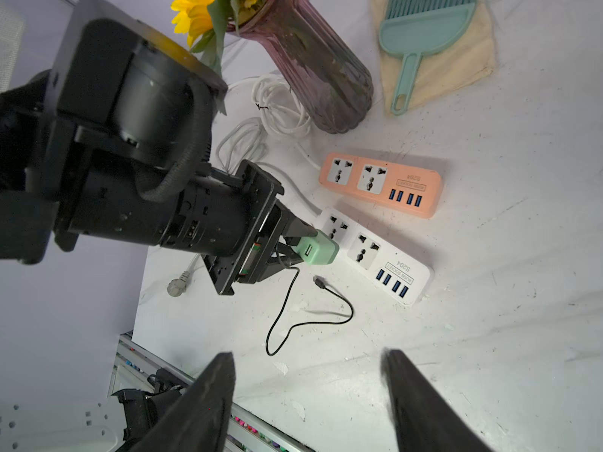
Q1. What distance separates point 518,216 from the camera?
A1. 26.5 centimeters

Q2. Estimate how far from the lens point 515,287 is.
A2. 25.8 centimeters

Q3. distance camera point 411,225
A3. 32.5 centimeters

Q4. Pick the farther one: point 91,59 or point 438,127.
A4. point 438,127

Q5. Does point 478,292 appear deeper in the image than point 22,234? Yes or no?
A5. yes

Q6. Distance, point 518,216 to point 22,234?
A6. 39.6 centimeters

